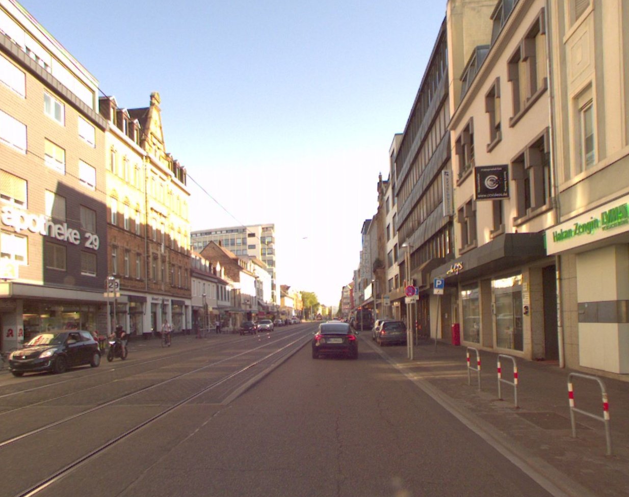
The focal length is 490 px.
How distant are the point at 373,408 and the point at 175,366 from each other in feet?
33.9

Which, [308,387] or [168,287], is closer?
[308,387]

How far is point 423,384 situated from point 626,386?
13.5ft

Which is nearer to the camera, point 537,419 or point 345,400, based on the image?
point 537,419

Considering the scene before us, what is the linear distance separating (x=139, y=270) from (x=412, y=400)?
122 feet

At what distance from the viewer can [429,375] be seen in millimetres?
13399

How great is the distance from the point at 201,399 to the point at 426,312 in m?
28.0

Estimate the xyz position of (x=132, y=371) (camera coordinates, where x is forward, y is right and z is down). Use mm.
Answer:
(15153, -5870, 3912)

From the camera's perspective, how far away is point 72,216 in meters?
31.5

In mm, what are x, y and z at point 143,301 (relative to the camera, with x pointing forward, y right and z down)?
(41866, -14969, 4589)

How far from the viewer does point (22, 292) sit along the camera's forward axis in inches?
915

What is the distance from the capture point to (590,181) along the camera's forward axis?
41.9 ft

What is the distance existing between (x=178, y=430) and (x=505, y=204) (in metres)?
15.7

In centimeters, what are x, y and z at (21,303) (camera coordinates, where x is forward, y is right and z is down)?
(2553, -1585, 292)

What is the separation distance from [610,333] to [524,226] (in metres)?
6.00

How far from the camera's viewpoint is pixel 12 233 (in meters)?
25.3

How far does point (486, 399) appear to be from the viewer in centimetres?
925

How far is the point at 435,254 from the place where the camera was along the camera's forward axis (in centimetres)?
3185

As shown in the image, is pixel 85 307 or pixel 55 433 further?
pixel 85 307

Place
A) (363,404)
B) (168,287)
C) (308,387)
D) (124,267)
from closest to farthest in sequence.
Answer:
(363,404) → (308,387) → (124,267) → (168,287)

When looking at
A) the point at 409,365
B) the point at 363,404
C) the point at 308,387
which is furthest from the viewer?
the point at 409,365

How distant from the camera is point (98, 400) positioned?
31.0 feet

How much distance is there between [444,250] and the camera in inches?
1158
